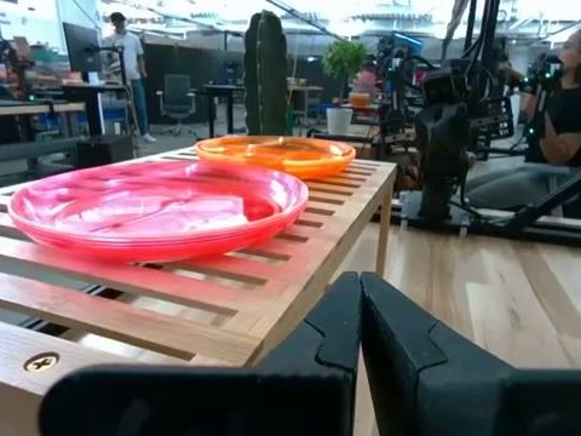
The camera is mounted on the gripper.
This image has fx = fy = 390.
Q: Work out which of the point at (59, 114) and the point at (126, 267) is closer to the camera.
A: point at (126, 267)
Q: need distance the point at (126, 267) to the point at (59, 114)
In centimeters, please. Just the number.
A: 384.2
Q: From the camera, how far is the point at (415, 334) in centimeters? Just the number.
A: 6.7
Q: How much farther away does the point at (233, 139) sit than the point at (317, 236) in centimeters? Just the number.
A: 21.2
